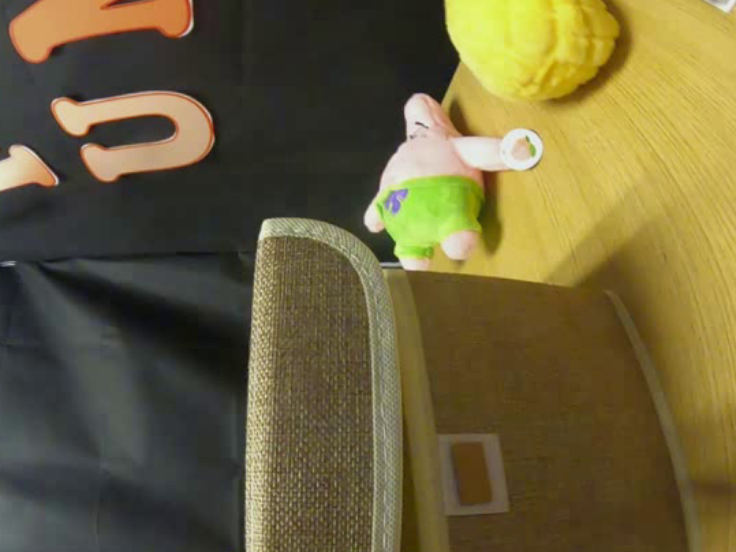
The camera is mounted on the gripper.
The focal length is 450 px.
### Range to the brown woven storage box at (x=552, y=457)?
About 0.172m

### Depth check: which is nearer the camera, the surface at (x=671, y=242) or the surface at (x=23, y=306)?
The surface at (x=671, y=242)

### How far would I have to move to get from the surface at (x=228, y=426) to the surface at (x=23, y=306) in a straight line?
About 0.771m

